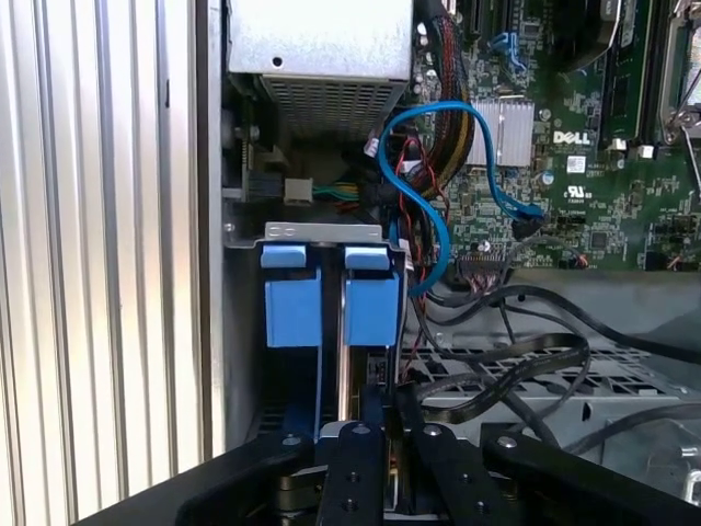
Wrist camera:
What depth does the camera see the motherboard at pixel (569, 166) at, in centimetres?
30.4 centimetres
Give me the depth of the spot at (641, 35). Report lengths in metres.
0.273 metres
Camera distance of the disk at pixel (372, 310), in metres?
0.169 metres
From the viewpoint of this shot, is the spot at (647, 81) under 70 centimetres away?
yes
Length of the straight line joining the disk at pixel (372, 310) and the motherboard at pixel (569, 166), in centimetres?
21.7 centimetres
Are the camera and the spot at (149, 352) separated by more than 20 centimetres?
yes
